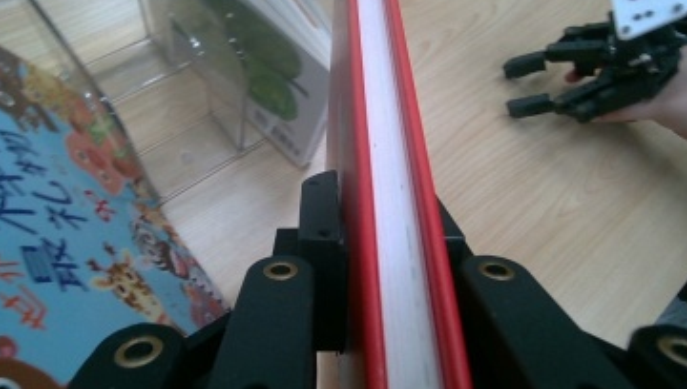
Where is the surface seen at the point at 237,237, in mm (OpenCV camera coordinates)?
(-85, 34, 327)

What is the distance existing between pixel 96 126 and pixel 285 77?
0.156 m

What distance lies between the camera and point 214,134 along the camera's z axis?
353mm

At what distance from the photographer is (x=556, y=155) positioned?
1.459 ft

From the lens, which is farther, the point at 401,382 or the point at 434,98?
the point at 434,98

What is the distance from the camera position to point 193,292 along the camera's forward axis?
265mm

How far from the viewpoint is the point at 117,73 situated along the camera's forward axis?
35.0cm

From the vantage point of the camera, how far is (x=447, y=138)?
16.38 inches

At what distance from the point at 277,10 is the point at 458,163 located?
0.235 meters

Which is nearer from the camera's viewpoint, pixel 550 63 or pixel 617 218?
pixel 617 218

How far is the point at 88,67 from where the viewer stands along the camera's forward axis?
345mm

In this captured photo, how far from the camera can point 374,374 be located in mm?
61

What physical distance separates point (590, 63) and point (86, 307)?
1.568 ft

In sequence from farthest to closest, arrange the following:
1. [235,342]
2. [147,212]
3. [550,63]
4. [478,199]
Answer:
[550,63] → [478,199] → [147,212] → [235,342]

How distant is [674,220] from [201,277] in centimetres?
48.0

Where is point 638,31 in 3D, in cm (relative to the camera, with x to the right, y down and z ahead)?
(23.5, -13.0, 34.3)

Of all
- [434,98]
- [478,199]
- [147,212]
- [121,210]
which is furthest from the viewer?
[434,98]

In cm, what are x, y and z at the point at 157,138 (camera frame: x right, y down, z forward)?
(-15.6, -4.7, 33.9)

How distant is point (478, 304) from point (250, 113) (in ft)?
1.032

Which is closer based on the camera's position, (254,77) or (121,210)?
(121,210)

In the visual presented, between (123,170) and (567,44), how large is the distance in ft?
1.406

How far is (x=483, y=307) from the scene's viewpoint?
0.067 meters

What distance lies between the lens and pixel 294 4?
25.3cm
